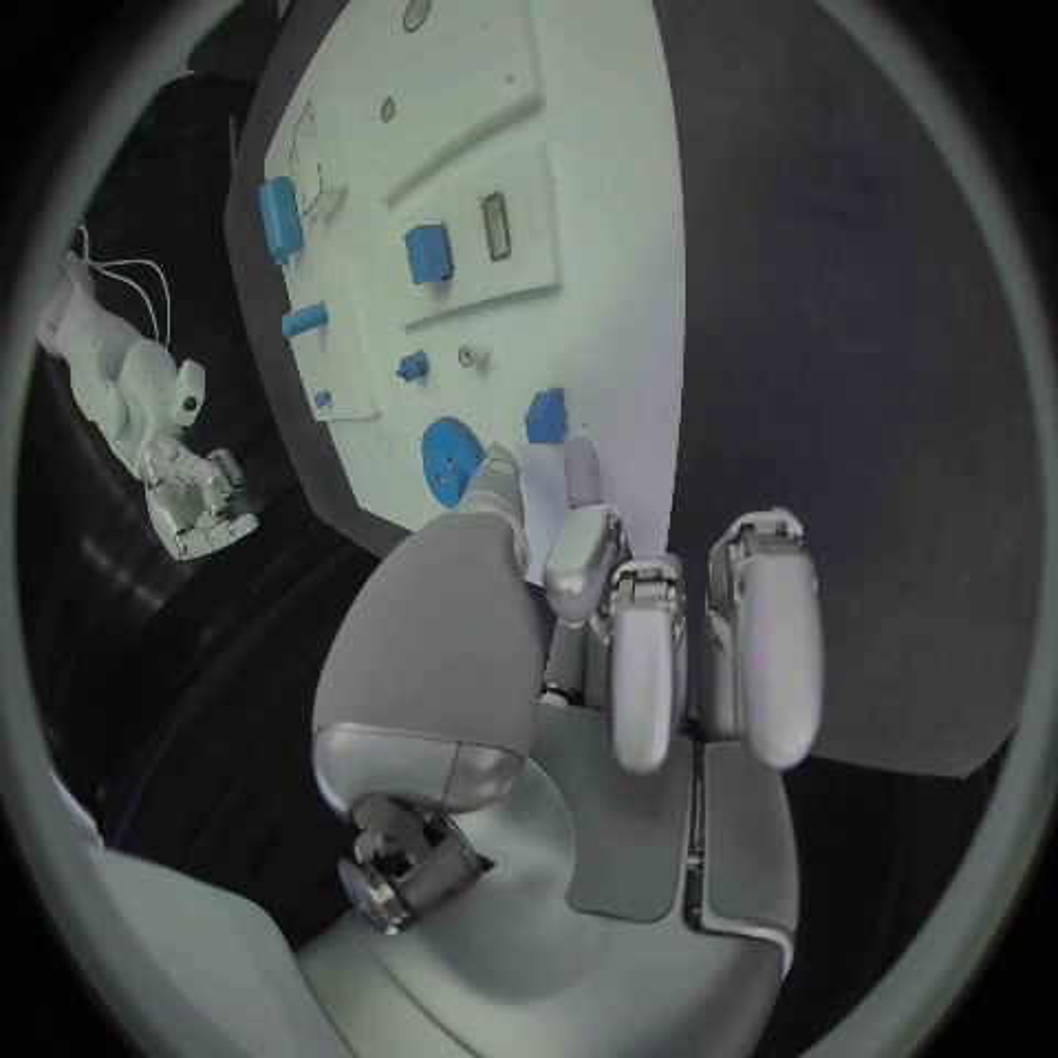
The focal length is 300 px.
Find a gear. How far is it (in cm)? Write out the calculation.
Location: (450, 463)
Edges: (430, 487), (465, 426)
Size in the image = sqrt((465 - 430)^2 + (487 - 426)^2) = 70 px
True size ≈ 4.7 cm
Depth = focal length * true size / size in the image = 300 * 4.7 / 70 = 20.1 cm
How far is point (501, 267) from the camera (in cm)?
12.0
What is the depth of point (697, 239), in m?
0.084
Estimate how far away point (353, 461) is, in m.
0.302
